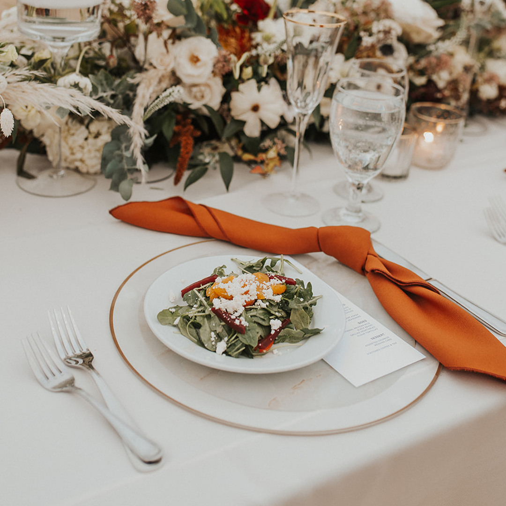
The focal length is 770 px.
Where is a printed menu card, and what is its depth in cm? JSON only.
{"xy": [368, 348], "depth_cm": 75.8}
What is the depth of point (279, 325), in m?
0.727
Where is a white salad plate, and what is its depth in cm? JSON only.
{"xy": [256, 364], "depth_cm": 69.1}
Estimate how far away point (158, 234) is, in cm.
94.9
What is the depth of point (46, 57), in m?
1.041
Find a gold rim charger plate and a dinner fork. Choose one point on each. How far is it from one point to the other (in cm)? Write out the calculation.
Gold rim charger plate: at (261, 391), depth ≈ 69.5 cm
Dinner fork: at (84, 360), depth ≈ 71.9 cm
Offset in the image plane ≈ 16.6 cm
Depth offset = 71.9 - 69.5 = 2.4 cm
Straight-line distance = √(offset in the image plane² + depth offset²) = √(16.6² + 2.4²) = 16.8 cm
